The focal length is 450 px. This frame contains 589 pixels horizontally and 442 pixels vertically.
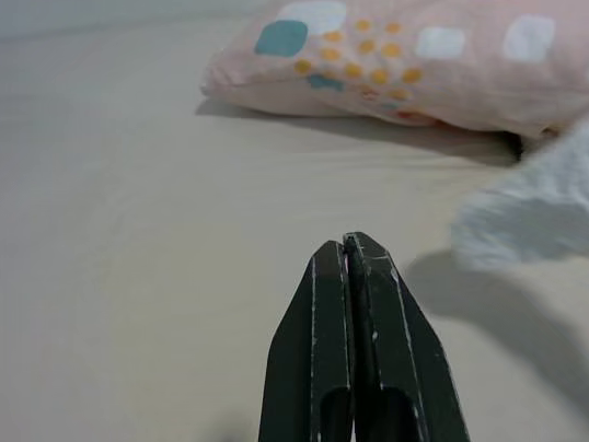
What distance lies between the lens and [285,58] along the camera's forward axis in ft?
1.328

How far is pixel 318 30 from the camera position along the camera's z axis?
400 mm

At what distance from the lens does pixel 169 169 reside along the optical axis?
1.405ft

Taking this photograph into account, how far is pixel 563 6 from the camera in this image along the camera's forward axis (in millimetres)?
348

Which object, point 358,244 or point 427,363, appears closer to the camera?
point 427,363

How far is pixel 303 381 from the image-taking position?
0.071 metres

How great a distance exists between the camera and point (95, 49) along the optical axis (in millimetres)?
748

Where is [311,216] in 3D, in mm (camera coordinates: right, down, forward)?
(14, -4, 370)

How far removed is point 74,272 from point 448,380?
1.076 ft

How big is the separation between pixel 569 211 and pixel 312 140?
0.292 m

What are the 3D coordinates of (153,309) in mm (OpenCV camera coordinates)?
(-95, 60, 311)

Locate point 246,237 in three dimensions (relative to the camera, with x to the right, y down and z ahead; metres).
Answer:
(-0.037, 0.013, 0.354)

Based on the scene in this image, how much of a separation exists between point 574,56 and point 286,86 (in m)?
0.242

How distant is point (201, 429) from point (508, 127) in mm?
335

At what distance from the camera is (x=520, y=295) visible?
1.002 ft

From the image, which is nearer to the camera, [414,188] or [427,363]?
[427,363]

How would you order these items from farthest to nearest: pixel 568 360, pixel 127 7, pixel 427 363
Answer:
pixel 127 7 → pixel 568 360 → pixel 427 363

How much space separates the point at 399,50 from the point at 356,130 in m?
0.102

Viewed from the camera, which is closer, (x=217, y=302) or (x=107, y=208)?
(x=217, y=302)

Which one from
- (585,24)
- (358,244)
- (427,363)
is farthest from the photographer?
(585,24)

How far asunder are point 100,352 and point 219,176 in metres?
0.183

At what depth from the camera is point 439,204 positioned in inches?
14.94

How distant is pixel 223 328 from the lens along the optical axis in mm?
298
